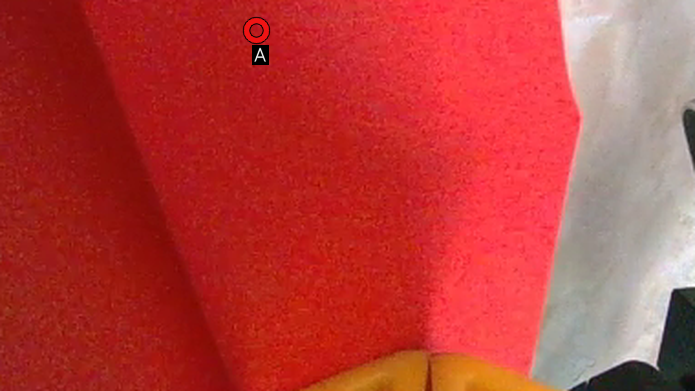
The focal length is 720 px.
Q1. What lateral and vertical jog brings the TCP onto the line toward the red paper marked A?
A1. 1.5 centimetres left, 5.2 centimetres up

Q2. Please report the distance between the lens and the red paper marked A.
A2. ~6.2 centimetres

